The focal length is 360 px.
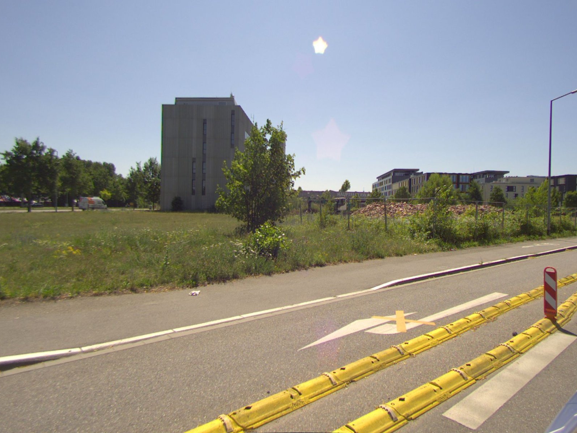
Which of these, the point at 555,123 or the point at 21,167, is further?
the point at 21,167

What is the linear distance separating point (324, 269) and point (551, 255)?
10.0 metres

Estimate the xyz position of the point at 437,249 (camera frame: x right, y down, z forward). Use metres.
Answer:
(5.48, 1.15, 12.95)

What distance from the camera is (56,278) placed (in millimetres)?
6565

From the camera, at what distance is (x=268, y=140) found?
16332 millimetres

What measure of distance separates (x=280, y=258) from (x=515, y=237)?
15118 millimetres

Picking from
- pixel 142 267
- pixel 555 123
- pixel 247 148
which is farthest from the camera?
pixel 555 123

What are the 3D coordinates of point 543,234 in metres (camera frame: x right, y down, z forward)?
(15.23, 1.04, 20.80)

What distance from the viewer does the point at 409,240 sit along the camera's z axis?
13.5 m

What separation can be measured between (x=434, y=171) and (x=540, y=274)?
68.0 meters

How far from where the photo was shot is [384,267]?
29.4ft

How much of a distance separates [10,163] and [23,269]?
2216 inches

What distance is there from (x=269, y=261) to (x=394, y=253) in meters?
4.98

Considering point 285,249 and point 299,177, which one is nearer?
point 285,249

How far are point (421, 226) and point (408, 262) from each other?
17.3 feet

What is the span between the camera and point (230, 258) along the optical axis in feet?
26.8

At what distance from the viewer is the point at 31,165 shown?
176ft

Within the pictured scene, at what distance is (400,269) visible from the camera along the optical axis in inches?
350

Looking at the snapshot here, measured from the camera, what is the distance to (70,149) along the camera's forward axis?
62.3 meters

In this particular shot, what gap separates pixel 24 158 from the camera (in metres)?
54.3

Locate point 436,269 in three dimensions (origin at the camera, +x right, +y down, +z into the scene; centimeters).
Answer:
(371, 128, 887)

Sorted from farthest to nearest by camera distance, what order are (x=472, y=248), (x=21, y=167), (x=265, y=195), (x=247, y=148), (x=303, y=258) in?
(x=21, y=167), (x=247, y=148), (x=265, y=195), (x=472, y=248), (x=303, y=258)

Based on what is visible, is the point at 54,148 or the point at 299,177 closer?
the point at 299,177
